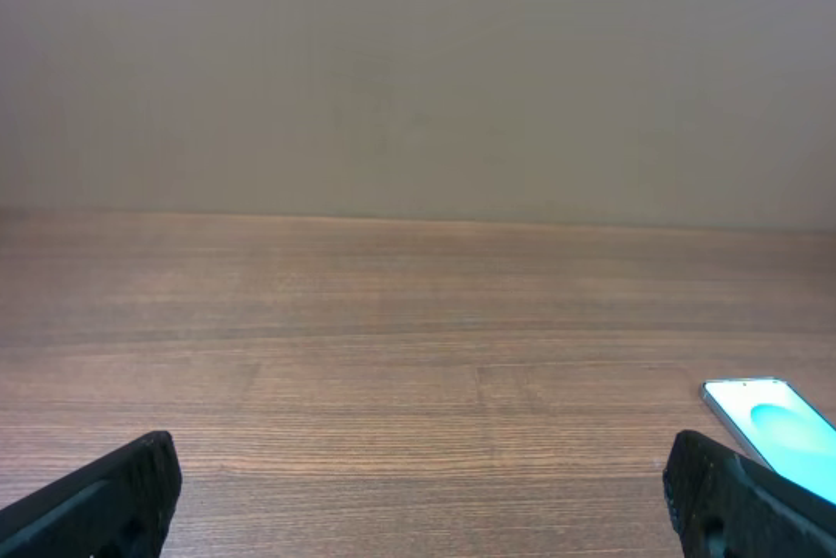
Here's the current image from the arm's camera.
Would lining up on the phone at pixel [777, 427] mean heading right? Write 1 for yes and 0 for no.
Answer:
1
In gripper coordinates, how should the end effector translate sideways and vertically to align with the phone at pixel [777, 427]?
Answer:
right 24.0 centimetres, down 16.7 centimetres
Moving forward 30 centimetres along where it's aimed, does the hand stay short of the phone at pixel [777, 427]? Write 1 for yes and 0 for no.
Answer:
0
